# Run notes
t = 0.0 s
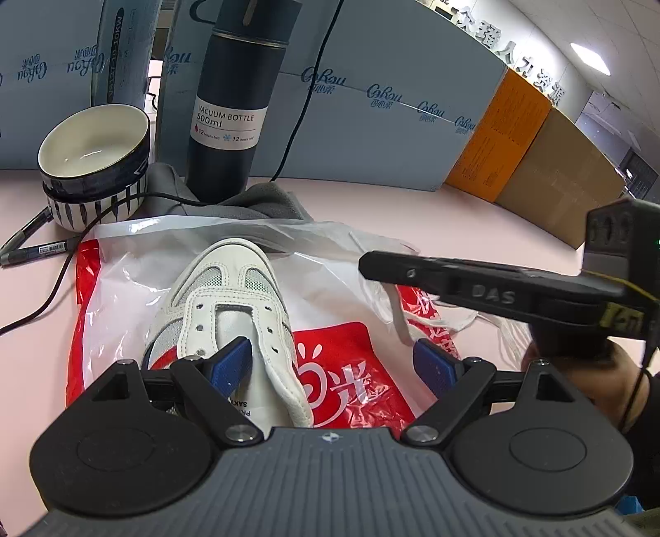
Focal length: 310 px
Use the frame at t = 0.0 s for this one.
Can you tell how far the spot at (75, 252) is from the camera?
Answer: It's 18.3cm away.
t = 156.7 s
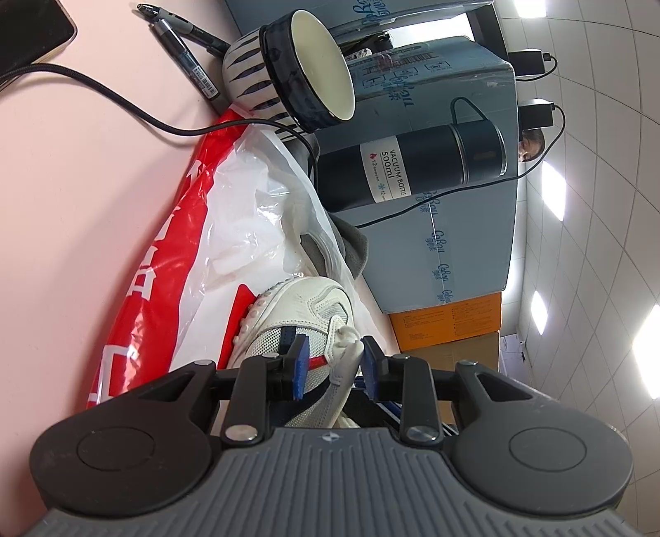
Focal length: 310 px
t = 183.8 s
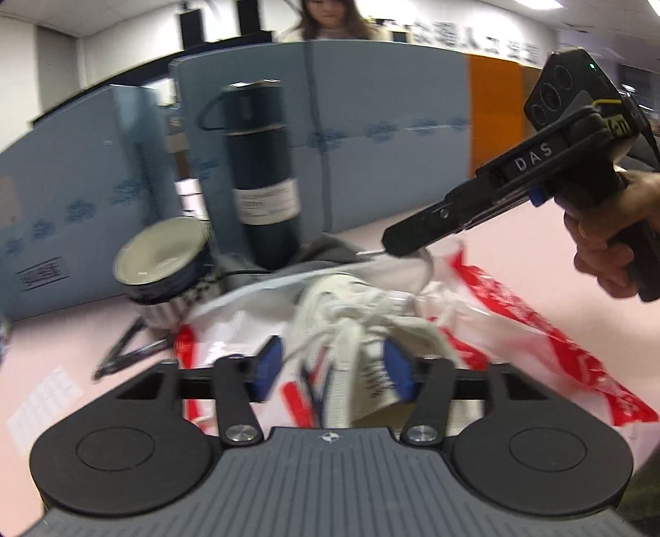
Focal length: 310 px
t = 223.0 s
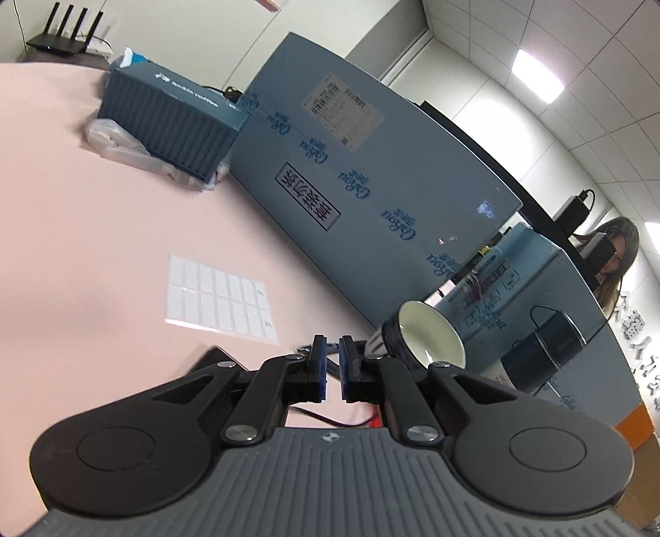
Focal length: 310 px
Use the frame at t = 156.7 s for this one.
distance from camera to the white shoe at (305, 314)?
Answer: About 18.2cm from the camera.
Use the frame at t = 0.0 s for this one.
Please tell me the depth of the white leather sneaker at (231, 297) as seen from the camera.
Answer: Its depth is about 17.2cm.
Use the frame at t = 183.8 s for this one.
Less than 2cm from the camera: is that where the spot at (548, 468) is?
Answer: No.
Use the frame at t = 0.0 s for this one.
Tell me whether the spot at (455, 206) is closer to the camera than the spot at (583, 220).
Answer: Yes.
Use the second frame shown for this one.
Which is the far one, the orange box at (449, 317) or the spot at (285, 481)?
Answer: The orange box at (449, 317) sits farther back.
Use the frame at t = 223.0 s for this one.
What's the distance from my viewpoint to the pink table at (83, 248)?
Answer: 21.1cm or so.
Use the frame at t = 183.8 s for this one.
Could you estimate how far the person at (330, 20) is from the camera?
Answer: The depth is 81.0cm.
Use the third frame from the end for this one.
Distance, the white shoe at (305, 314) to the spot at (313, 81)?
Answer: My estimate is 22.5cm.
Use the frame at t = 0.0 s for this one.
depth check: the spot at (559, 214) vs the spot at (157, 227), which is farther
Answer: The spot at (559, 214), it's more distant.
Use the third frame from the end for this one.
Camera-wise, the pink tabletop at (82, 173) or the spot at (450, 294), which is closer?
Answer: The pink tabletop at (82, 173), by the look of it.
